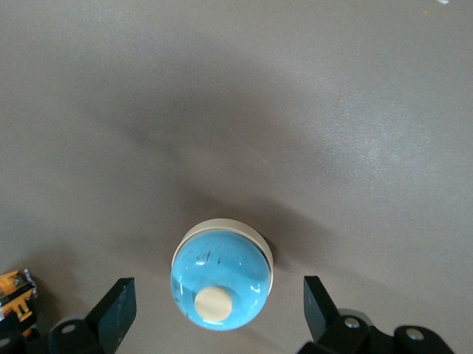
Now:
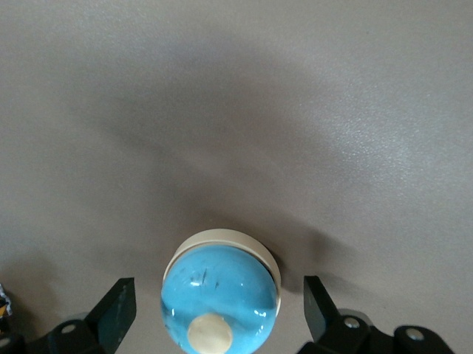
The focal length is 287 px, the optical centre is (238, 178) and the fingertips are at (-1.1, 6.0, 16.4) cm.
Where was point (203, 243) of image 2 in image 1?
[207, 229]
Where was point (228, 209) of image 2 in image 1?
[228, 201]
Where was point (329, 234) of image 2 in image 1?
[314, 222]
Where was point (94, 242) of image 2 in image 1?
[111, 231]
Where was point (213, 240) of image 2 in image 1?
[215, 227]
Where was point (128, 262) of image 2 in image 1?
[140, 249]
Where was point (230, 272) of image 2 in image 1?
[230, 253]
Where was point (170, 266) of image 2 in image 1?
[178, 250]
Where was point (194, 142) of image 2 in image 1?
[197, 143]
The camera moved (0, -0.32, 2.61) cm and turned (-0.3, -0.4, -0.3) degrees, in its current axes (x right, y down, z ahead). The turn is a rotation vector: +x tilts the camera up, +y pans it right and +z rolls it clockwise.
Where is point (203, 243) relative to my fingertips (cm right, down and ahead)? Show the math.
In image 1: (207, 229)
Lens distortion: small
Without the rotation = (207, 229) rotated by (0.3, 0.4, 0.3) degrees = (209, 227)
Disparity in y = 227 - 243 = -16 px
Pixels from centre = 227 - 178 = 49 px
Depth = (focal length * move down - pixels from centre * move ahead) / disparity = (287 * (-0.32) - 49 * 2.61) / (-16) = (-91.84 - 127.89) / (-16) = -219.73 / (-16) = 13.7 cm
Right of the camera = (x - centre x) * depth / focal length = (203 - 238) * 13.7 / 287 = -1.7 cm
Down from the camera = (y - centre y) * depth / focal length = (243 - 178) * 13.7 / 287 = 3.1 cm
From the fingertips = (right, down, depth) - fingertips = (-1.7, 3.1, 13.7) - (-1.1, 6.0, 16.4) = (-0.6, -2.9, -2.7) cm
Is that point where the fingertips would close? no
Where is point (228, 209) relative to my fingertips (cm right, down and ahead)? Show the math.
In image 1: (228, 201)
Lens distortion: small
Without the rotation = (228, 201) rotated by (0.3, 0.4, 0.3) degrees = (230, 199)
Disparity in y = 199 - 209 = -10 px
Pixels from centre = 199 - 178 = 21 px
Depth = (focal length * move down - pixels from centre * move ahead) / disparity = (287 * (-0.32) - 21 * 2.61) / (-10) = (-91.84 - 54.81) / (-10) = -146.65 / (-10) = 14.7 cm
Right of the camera = (x - centre x) * depth / focal length = (228 - 238) * 14.7 / 287 = -0.5 cm
Down from the camera = (y - centre y) * depth / focal length = (209 - 178) * 14.7 / 287 = 1.6 cm
From the fingertips = (right, down, depth) - fingertips = (-0.5, 1.6, 14.7) - (-1.1, 6.0, 16.4) = (0.6, -4.4, -1.7) cm
Is that point where the fingertips would close? no
